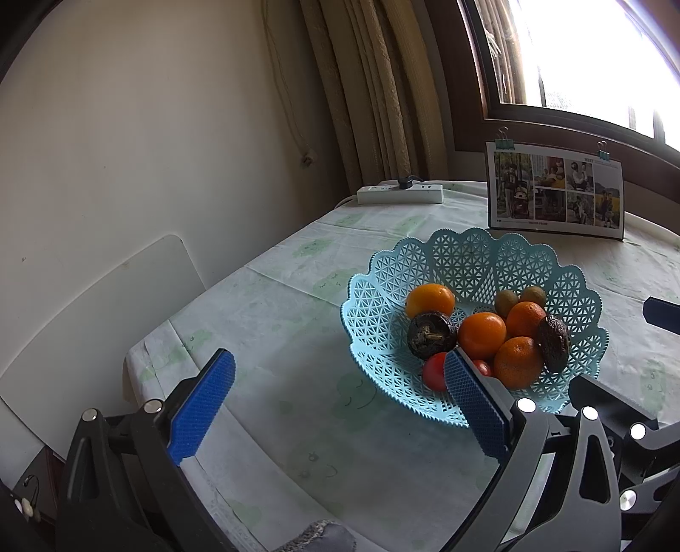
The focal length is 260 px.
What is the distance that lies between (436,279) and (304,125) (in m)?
0.738

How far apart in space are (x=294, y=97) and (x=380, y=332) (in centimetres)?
81.0

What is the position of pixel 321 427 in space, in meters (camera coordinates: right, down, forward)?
(-0.012, 0.110, 0.171)

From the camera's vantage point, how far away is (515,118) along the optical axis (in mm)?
611

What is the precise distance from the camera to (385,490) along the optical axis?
122 mm

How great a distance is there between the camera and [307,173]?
82.1cm

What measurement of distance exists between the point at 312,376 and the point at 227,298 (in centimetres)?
19.6

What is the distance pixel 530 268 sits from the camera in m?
0.212

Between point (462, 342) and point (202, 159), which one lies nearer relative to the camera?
point (462, 342)

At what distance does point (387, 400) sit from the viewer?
0.179 meters

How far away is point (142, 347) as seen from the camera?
11.27 inches

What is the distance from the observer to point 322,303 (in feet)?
0.969

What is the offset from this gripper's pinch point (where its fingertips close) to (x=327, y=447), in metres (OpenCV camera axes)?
(-0.007, 0.084, 0.026)

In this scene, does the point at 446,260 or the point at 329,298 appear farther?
the point at 329,298

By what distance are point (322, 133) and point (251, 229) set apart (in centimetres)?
42.2

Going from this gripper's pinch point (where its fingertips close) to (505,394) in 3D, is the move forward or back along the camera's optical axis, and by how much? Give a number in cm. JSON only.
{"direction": "back", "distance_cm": 6.1}

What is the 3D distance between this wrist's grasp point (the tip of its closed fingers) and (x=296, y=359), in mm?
117

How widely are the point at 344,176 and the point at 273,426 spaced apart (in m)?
0.905

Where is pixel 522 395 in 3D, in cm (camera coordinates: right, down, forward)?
(13.0, 8.2, 13.7)

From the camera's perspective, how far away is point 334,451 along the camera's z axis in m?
0.153

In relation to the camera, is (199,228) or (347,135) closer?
(199,228)

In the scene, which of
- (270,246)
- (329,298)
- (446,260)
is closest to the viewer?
(446,260)

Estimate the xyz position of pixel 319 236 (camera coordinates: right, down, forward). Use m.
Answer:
(-0.032, -0.075, 0.460)

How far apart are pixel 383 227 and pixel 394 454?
355mm

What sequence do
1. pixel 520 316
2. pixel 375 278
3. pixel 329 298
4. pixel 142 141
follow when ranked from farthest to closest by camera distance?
1. pixel 142 141
2. pixel 329 298
3. pixel 375 278
4. pixel 520 316

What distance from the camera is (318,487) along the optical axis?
5.15 inches

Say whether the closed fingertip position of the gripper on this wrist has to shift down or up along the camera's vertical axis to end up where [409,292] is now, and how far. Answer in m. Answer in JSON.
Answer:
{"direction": "up", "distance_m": 0.022}
